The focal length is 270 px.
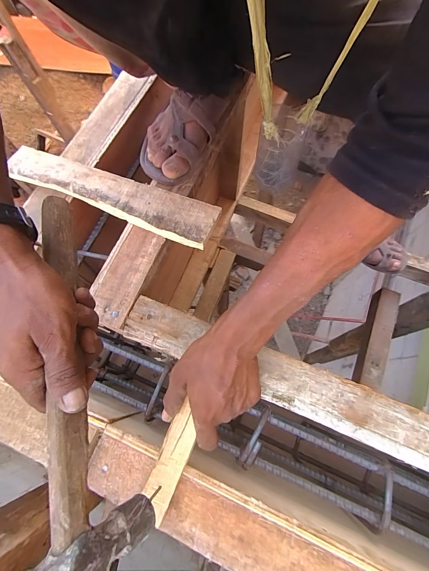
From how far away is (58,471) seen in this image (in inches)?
7.48

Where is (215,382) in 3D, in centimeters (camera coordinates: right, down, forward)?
(0.1, 10.1, 27.8)

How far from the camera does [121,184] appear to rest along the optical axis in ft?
1.341

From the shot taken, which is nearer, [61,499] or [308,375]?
[61,499]

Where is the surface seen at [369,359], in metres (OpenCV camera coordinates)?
(0.398, 0.190, 0.693)

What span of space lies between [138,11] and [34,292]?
0.221 meters

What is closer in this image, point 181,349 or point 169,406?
point 169,406

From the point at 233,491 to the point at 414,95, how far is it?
0.379 m

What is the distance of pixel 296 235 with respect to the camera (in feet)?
0.806

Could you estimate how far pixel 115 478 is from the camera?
30.0cm

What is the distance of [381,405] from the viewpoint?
1.007 feet

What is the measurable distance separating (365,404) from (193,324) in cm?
22.2

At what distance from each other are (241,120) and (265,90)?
351mm

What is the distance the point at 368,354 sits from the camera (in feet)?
2.292

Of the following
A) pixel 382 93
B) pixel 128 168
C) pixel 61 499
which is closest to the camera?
pixel 61 499

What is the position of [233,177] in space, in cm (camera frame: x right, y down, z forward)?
(5.4, -30.2, 75.5)

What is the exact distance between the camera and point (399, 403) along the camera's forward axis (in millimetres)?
306

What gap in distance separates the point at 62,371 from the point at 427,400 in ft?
3.970

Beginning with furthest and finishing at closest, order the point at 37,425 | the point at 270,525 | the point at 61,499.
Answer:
the point at 37,425 > the point at 270,525 > the point at 61,499

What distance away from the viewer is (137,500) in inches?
8.81

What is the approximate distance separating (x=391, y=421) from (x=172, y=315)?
0.927 ft

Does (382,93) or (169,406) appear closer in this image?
(382,93)

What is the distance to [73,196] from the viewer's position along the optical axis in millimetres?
415
